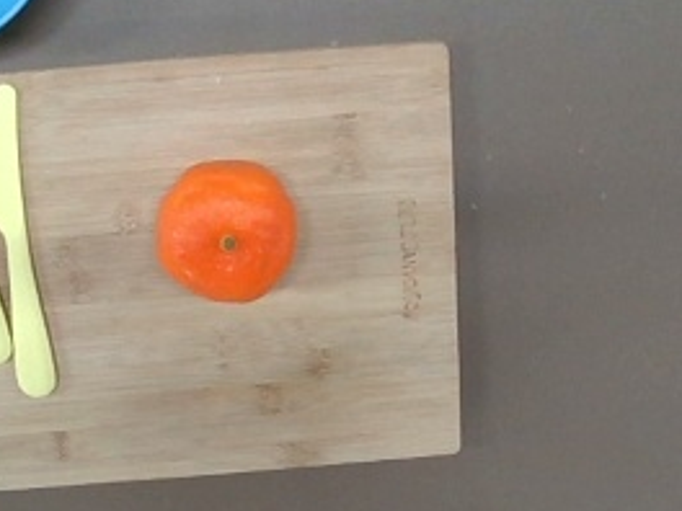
Is the orange at column 228, row 225 skinnier than 150 mm?

Yes

To place the cutting board at column 331, row 370 at the orange at column 228, row 225, which direction across the image would it travel, left or right?

Left

If the robot picked up the cutting board at column 331, row 370 and carried it over to the orange at column 228, row 225, would it move up or down in the image?

Up

